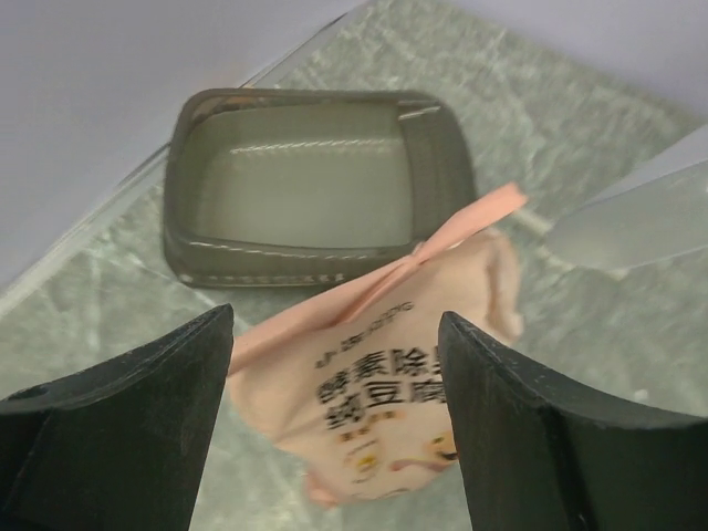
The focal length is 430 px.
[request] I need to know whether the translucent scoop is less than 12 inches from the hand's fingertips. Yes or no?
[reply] yes
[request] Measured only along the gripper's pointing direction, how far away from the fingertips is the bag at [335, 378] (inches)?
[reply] 1.5
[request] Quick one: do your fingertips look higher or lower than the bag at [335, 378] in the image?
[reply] higher
